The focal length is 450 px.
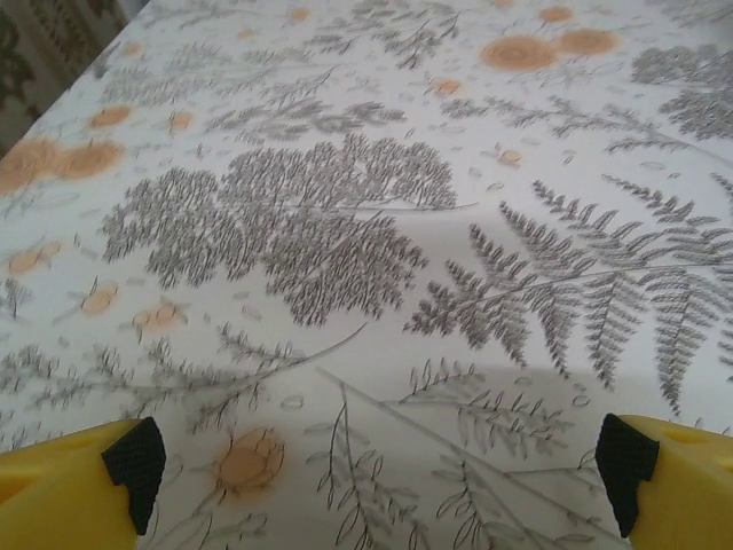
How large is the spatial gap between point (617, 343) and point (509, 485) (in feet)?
0.192

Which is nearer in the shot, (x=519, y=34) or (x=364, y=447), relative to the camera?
(x=364, y=447)

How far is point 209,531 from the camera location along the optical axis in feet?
0.392

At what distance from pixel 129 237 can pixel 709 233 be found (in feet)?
0.760

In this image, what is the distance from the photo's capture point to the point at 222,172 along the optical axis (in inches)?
8.35

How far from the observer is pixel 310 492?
12.3 centimetres

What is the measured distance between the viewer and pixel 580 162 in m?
0.194

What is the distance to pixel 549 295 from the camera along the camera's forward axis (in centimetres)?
15.4

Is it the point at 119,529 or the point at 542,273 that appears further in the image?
the point at 542,273

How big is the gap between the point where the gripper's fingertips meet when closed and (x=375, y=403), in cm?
4.3

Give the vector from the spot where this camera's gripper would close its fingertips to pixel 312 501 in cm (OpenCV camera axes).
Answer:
(-1.8, 2.8, 2.8)

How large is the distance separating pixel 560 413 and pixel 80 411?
15.1 centimetres

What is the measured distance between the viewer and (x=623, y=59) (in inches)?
9.47

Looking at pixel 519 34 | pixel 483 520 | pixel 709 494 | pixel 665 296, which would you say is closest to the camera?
pixel 709 494

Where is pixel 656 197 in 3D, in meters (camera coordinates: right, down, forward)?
(0.115, -0.031, 0.177)

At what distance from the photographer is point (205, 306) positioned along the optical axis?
0.165 metres

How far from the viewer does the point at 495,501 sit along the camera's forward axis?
0.386ft

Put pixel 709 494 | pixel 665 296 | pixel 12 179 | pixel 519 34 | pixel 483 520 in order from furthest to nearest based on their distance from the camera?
pixel 519 34 → pixel 12 179 → pixel 665 296 → pixel 483 520 → pixel 709 494

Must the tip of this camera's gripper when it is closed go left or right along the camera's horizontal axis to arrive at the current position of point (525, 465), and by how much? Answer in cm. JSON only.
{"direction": "right", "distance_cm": 4.1}

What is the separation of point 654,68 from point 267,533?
0.277 metres

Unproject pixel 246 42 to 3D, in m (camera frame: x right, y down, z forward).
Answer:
(-0.082, -0.154, 0.293)

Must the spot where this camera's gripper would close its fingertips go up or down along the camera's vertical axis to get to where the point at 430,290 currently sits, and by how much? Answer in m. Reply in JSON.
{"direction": "up", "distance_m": 0.029}

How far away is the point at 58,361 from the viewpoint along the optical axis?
6.15 inches

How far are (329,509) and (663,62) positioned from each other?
0.885ft

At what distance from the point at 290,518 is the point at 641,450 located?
3.47 inches

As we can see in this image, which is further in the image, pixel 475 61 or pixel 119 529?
pixel 475 61

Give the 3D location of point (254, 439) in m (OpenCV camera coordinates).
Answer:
(-0.035, 0.049, 0.133)
